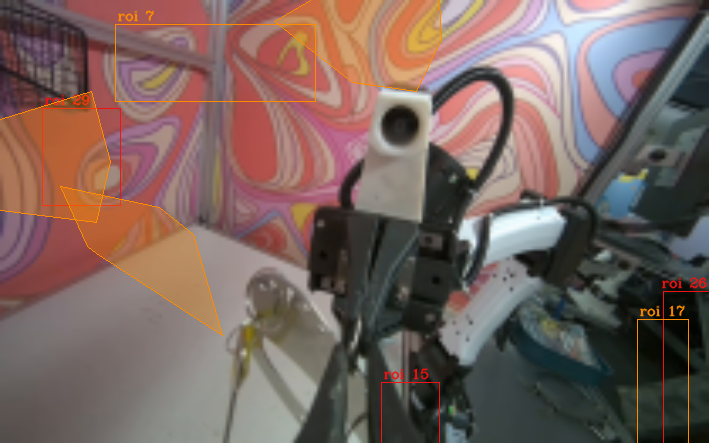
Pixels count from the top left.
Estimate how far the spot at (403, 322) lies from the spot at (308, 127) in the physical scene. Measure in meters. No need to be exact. Straight line: 0.65m.
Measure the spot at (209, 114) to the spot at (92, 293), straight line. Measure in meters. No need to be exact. Around 0.50m, point to point.
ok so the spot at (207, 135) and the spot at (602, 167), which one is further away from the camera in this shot The spot at (207, 135), it's more distant.
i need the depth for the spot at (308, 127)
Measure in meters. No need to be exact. 0.71m, roughly.
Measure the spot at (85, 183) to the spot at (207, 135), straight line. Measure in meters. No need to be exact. About 0.32m, straight-line.
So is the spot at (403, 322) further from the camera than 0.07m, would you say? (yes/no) Yes.
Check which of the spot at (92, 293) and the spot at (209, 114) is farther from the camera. The more distant is the spot at (209, 114).
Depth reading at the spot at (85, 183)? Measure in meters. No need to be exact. About 0.51m from the camera.
